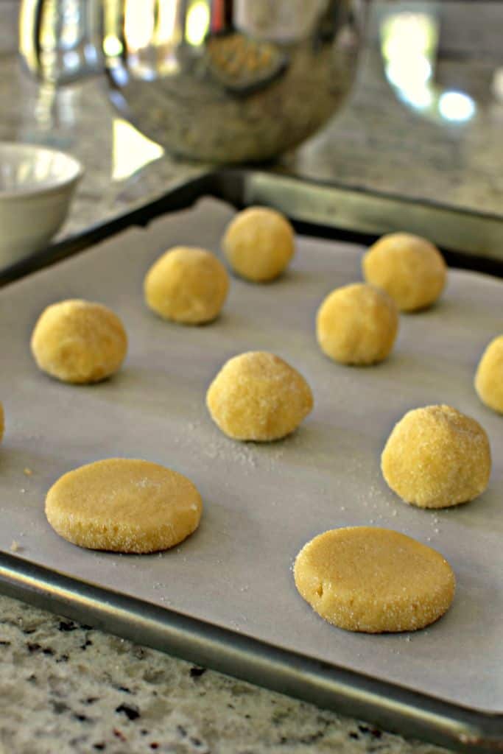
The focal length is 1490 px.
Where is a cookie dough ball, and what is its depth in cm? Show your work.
Position in the image: (373, 580)
Edges: (294, 567), (453, 593)
Size in pixels = √((453 - 294)² + (593 - 567)²) = 161 px
Physical size ≈ 5.7 cm
Distance = focal length · physical size / size in pixels = 1490 · 5.7 / 161 = 52.8 cm
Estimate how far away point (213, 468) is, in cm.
62.3
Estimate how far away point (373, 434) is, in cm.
66.3
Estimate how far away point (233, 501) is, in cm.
60.0
